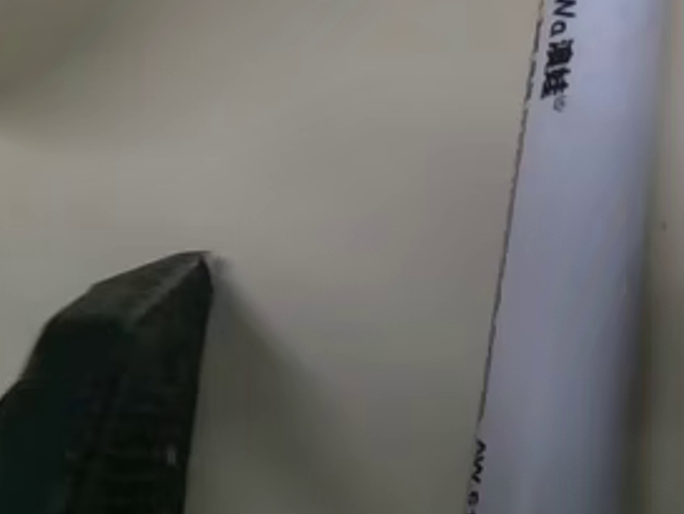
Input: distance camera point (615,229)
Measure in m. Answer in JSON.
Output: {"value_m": 0.10}
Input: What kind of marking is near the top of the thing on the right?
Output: black Latin letters and Chinese characters
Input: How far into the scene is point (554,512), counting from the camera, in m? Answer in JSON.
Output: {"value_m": 0.09}
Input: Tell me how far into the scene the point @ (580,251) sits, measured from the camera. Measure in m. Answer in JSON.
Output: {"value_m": 0.10}
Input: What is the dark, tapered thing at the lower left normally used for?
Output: It is used to grasp and hold objects.
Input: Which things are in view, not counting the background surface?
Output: a black gripper finger and a pale, rounded, tube-like object
